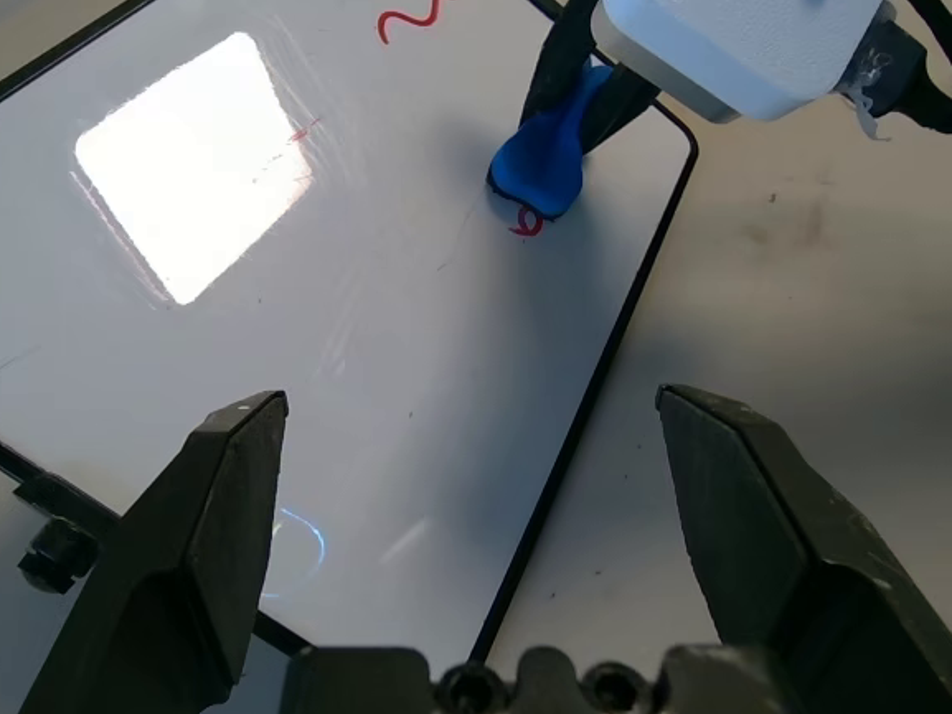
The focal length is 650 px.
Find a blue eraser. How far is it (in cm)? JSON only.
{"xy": [535, 169], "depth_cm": 25.8}
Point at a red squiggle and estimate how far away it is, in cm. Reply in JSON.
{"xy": [385, 18], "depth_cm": 27.1}
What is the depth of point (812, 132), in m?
0.320
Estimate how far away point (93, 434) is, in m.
0.173
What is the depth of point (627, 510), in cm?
21.1
